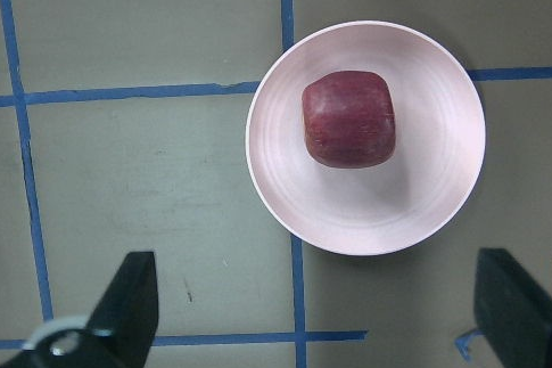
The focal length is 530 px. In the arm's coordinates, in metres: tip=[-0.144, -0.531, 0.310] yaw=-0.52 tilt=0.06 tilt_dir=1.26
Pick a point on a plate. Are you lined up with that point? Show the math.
Plate: pixel (379, 210)
Where the gripper would land: (303, 137)
Offset right in the image ≈ 0.067 m
Offset up in the image ≈ -0.075 m
Image right, in the arm's axes = (cos(yaw), sin(yaw)) = (cos(-0.52), sin(-0.52)) = (0.868, -0.497)
Image up, in the arm's axes = (-sin(yaw), cos(yaw)) = (0.497, 0.868)
Move = offset right · image right + offset up · image up = 0.067 · (0.868, -0.497) + (-0.075) · (0.497, 0.868) = (0.021, -0.098) m
Goal = tip + move = (-0.144, -0.531) + (0.021, -0.098) = (-0.123, -0.629) m
Length of the move = √(0.021² + (-0.098)²) = 0.100 m
Lined up (within 0.02 m)? 0.100 ≥ 0.02, so no
